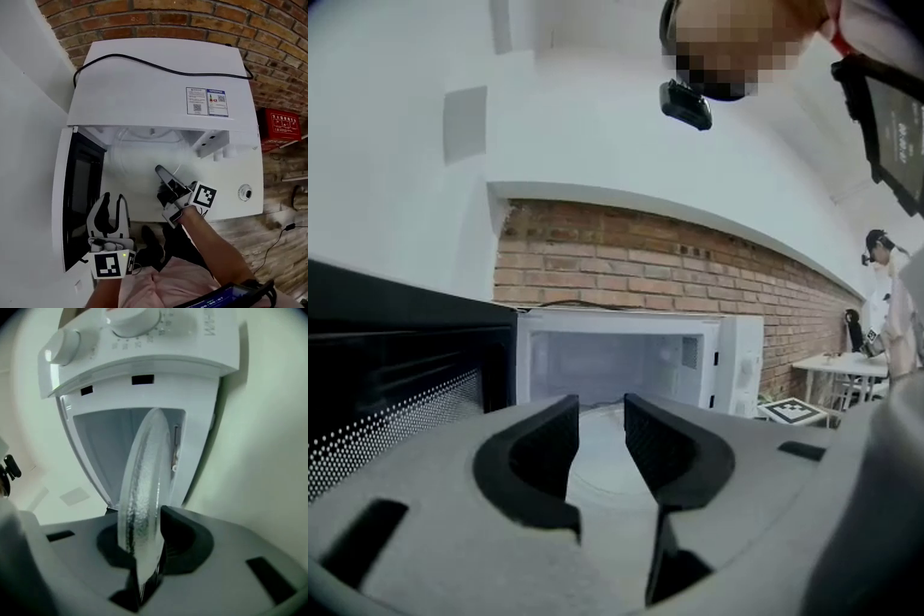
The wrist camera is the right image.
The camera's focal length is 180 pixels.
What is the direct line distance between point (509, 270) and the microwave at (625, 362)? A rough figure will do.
approx 0.49 m
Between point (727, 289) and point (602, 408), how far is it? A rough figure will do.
About 0.76 m apart.
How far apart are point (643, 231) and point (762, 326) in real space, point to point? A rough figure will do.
About 0.55 m.
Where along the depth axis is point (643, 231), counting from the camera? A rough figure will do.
Point (643, 231) sits about 0.70 m away.
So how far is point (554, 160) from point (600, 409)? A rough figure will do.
Estimated: 0.71 m.
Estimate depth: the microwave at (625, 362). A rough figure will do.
I'd say 0.53 m.
